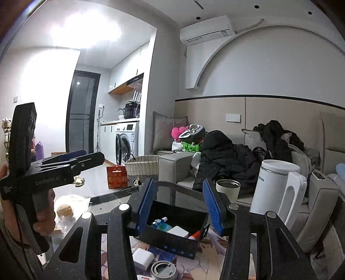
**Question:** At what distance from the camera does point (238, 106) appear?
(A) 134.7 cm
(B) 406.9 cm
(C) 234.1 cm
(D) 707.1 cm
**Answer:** (A)

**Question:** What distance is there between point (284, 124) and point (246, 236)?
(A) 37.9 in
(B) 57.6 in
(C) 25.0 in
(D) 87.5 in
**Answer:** (B)

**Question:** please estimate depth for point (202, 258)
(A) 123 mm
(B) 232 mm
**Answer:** (B)

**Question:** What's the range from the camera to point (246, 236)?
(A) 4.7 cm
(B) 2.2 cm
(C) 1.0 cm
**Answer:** (A)

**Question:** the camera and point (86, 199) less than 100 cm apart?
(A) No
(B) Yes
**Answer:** (B)

